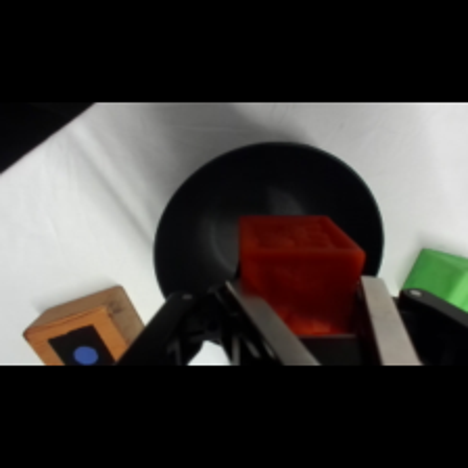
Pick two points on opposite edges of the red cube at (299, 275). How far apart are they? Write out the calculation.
Actual size ≈ 5.0 cm
Endpoints: (241, 275), (358, 275)
Size in pixels = 358 − 241 = 117 px
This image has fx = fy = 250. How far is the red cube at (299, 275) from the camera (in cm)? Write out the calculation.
Distance = focal length × actual size / size in pixels = 250 × 5.0 / 117 = 10.7 cm
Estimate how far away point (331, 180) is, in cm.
19.2
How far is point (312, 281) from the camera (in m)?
0.109
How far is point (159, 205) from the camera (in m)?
0.235
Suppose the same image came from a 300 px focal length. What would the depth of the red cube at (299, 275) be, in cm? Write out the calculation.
Distance = focal length × actual size / size in pixels = 300 × 5.0 / 117 = 12.8 cm
